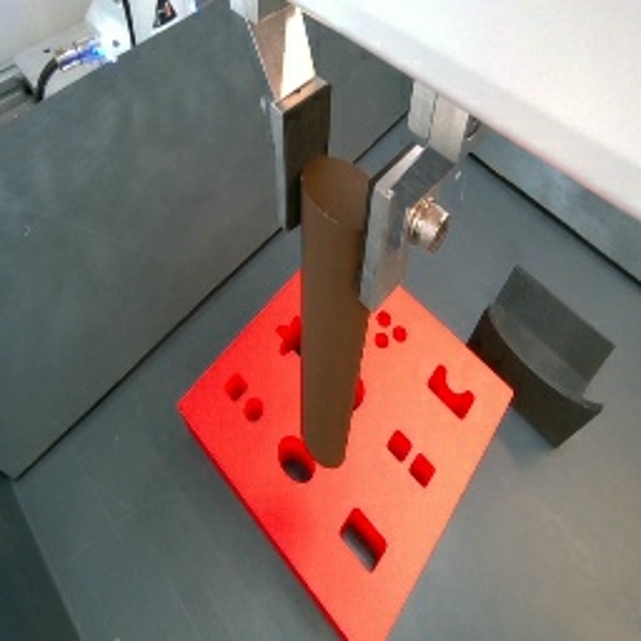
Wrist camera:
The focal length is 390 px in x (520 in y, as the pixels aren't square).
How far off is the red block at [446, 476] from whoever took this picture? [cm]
Roughly 34.2 centimetres
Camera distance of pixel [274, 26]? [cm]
Roughly 12.2 centimetres
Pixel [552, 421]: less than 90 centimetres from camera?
Yes
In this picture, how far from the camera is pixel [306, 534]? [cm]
Roughly 32.0 centimetres
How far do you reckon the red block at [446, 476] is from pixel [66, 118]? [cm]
Roughly 43.3 centimetres
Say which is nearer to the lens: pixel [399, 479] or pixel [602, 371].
Pixel [399, 479]
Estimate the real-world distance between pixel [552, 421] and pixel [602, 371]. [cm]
Roughly 11.0 centimetres
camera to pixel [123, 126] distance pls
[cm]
Roughly 39.9 centimetres
